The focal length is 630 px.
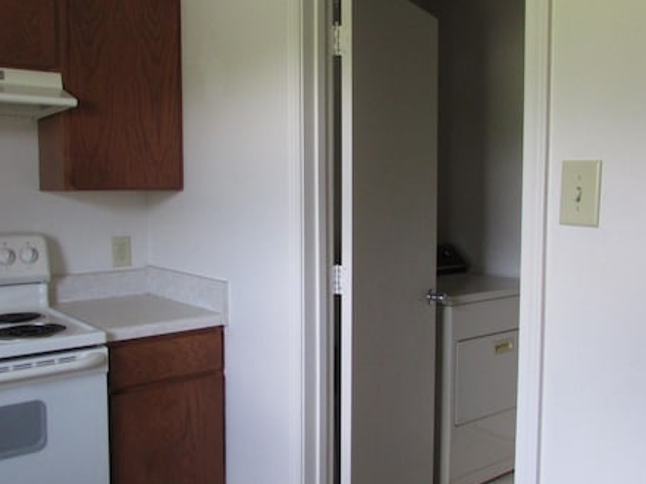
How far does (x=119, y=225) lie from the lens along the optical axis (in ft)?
8.45

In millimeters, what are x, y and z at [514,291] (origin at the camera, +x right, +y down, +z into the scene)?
(847, 217, 2794)

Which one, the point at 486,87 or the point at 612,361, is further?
the point at 486,87

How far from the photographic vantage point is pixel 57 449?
72.9 inches

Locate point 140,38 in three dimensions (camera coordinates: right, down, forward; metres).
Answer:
(-0.66, -0.73, 2.26)

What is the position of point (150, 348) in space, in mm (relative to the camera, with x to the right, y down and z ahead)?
(-559, 344, 2053)

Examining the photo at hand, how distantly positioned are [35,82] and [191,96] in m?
0.53

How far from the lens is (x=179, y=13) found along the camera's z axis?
7.68 feet

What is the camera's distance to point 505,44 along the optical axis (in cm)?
305

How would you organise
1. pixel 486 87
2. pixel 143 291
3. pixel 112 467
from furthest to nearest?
pixel 486 87, pixel 143 291, pixel 112 467

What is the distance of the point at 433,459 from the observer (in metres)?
2.67

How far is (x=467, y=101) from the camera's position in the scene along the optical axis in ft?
10.6

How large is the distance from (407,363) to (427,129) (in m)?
0.86

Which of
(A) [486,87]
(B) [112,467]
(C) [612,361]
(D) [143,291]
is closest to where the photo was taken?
(C) [612,361]

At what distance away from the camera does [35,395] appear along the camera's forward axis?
1.81 metres

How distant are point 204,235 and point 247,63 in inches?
25.0

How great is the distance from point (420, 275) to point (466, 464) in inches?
38.2

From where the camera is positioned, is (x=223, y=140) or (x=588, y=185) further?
(x=223, y=140)

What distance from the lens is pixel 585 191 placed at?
3.91 ft

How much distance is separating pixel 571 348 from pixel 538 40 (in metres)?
0.61

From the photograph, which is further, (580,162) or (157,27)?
(157,27)

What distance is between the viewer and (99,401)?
6.29 ft

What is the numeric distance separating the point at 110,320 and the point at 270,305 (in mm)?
567
